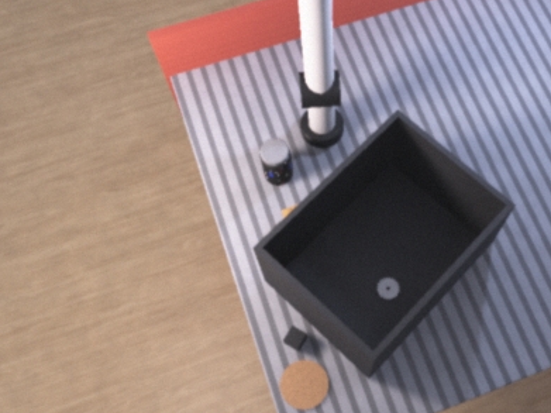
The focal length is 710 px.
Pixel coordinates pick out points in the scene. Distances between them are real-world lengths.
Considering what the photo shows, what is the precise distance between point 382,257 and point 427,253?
0.098 metres

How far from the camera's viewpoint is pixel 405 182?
1.565 metres

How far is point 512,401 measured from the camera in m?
2.206

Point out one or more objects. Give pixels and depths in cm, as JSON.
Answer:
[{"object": "coaster", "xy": [303, 385], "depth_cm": 142.0}, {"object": "jar", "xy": [276, 161], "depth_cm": 148.5}]

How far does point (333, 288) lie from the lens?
1490 millimetres

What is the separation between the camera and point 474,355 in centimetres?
141.3

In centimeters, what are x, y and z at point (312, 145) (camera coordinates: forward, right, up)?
(161.5, 8.4, 13.8)

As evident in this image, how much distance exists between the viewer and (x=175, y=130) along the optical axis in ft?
8.778

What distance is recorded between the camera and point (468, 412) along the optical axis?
86.87 inches

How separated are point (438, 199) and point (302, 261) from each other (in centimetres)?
32.8

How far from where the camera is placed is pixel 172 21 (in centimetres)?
285.9

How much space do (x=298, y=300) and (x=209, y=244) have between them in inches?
45.81

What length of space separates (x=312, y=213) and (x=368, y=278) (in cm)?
21.0

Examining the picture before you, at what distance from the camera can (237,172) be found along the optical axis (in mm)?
1612

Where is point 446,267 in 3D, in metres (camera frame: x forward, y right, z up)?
(1.484, 0.364, -0.130)
